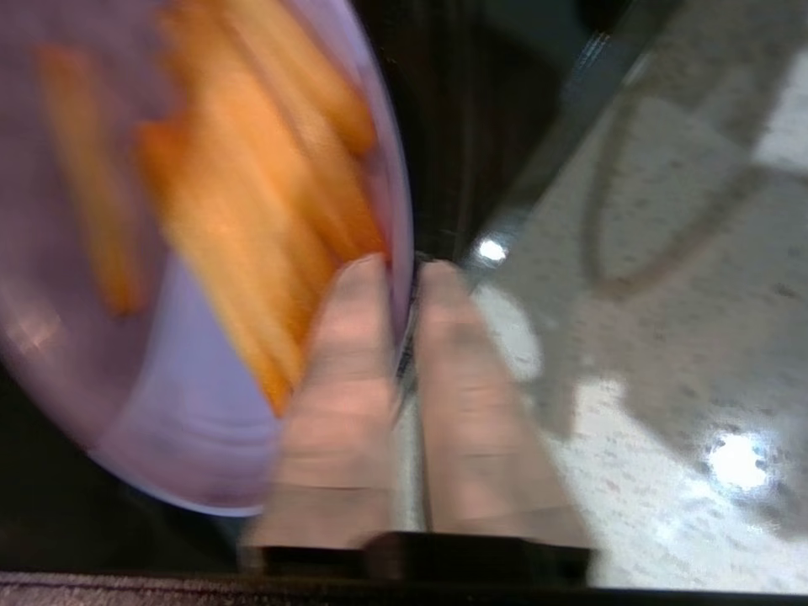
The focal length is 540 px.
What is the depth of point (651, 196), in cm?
15.5
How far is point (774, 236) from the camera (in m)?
0.139
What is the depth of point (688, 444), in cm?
16.6
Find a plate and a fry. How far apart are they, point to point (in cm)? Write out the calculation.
Plate: pixel (139, 381), depth ≈ 19.8 cm
Fry: pixel (64, 68), depth ≈ 17.9 cm
Gap across the image ≈ 10.8 cm
Depth gap = 19.8 - 17.9 = 1.9 cm
Straight-line distance = √(gap across the image² + depth gap²) = √(10.8² + 1.9²) = 11.0 cm
